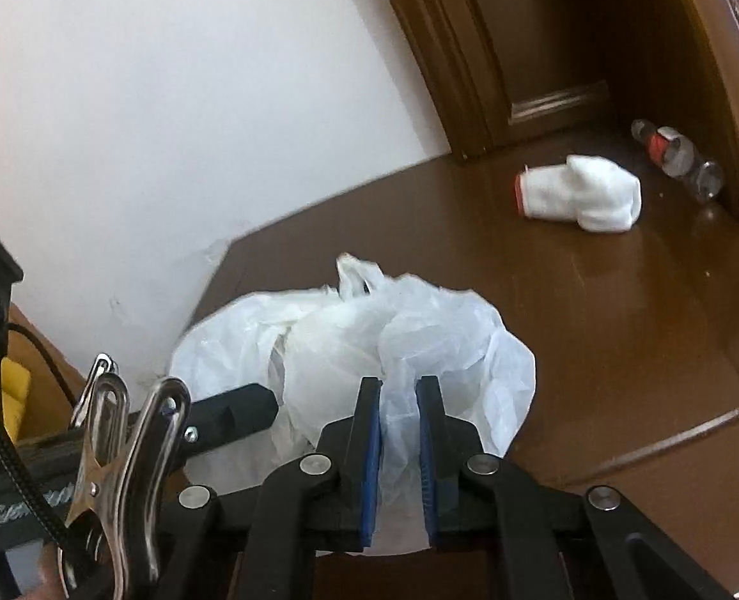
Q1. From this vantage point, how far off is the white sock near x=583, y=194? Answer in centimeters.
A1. 20.0 centimetres

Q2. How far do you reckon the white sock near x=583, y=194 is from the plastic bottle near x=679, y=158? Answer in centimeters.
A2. 8.8 centimetres

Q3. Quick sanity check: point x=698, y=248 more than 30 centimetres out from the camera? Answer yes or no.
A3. no

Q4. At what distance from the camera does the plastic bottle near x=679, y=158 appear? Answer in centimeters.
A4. 19.1 centimetres

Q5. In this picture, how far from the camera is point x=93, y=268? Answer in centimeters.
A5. 53.5 centimetres

